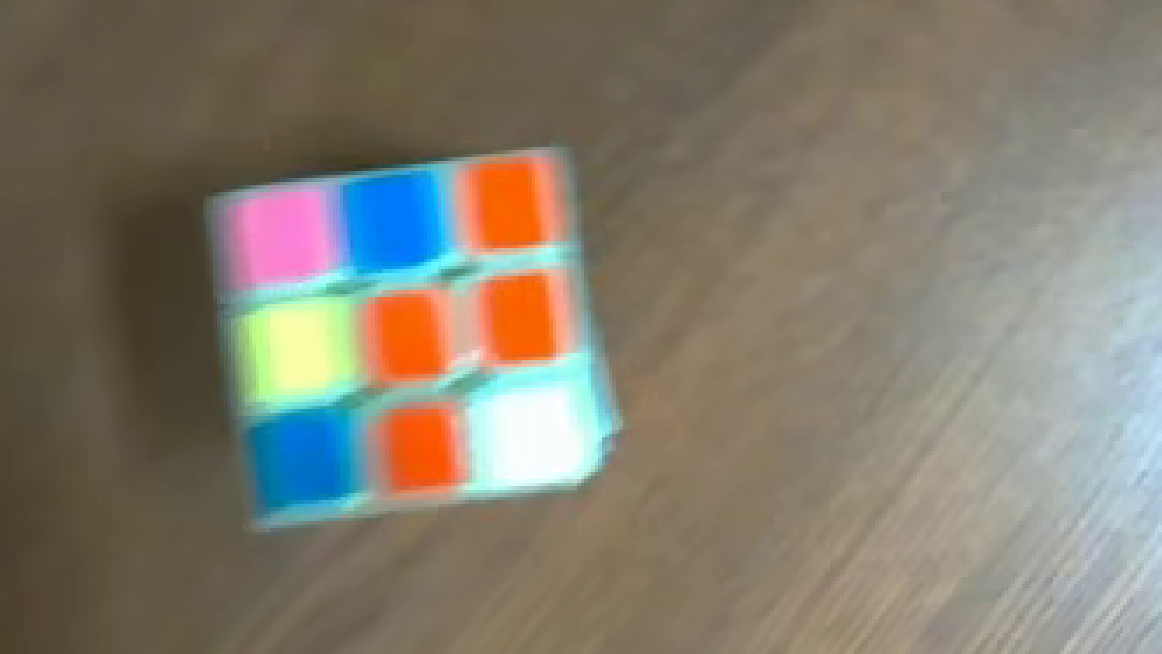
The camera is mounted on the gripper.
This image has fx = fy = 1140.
Q: What's the colour cube at [421, 396]'s width? Round it.
A: ~0.06 m
